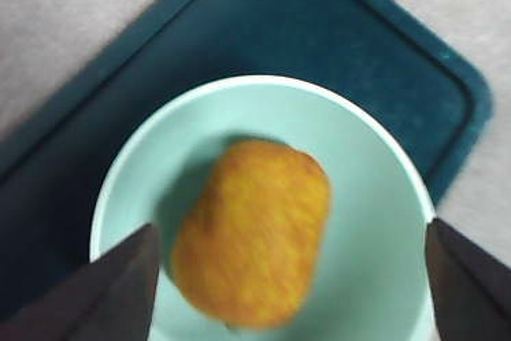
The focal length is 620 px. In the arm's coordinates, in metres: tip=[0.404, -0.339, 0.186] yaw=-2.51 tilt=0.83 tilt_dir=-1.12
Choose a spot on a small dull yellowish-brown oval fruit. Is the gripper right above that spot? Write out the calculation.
Small dull yellowish-brown oval fruit: pixel (254, 233)
Where the gripper would land: (241, 308)
Error right in the image: about 0.003 m
Error up in the image: about 0.025 m
Image right, in the arm's axes = (cos(yaw), sin(yaw)) = (cos(-2.51), sin(-2.51)) = (-0.807, -0.590)
Image up, in the arm's axes = (-sin(yaw), cos(yaw)) = (0.590, -0.807)
Move = error right * image right + error up * image up = 0.003 * (-0.807, -0.590) + 0.025 * (0.590, -0.807) = (0.012, -0.022) m
New position = tip + move = (0.404, -0.339) + (0.012, -0.022) = (0.416, -0.361) m
Distance to move = sqrt(0.012^2 + (-0.022)^2) = 0.025 m
Lined up (within 0.02 m)? 0.025 >= 0.02, so no
